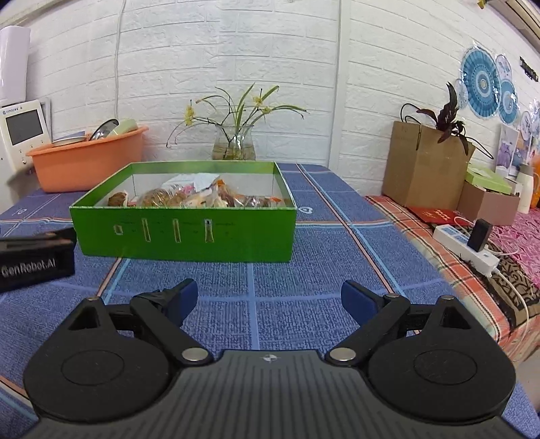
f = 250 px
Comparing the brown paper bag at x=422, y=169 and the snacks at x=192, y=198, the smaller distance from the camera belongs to the snacks.
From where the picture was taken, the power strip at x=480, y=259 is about 39.2 cm away.
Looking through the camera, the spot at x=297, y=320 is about 21.2 cm away.
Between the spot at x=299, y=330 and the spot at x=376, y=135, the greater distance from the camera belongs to the spot at x=376, y=135.
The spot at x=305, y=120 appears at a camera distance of 68.9 cm.
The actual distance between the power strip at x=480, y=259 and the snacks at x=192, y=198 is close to 56.1 cm.
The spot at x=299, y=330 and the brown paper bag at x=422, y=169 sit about 63.4 cm from each other.
